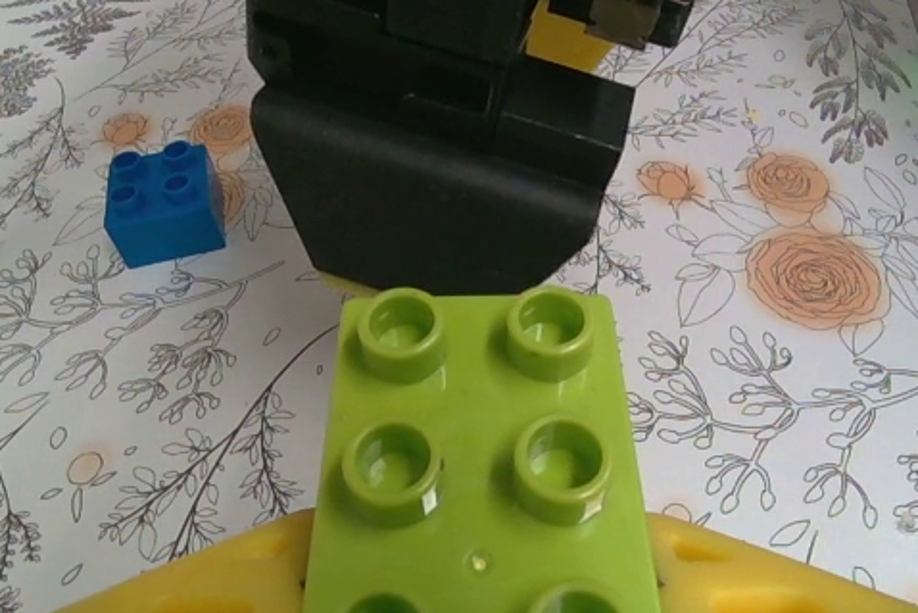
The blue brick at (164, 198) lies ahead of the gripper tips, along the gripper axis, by 148 mm.
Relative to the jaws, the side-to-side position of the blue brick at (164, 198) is 96 mm left.
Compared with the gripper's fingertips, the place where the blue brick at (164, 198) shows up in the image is higher.
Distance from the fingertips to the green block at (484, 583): 26 mm.
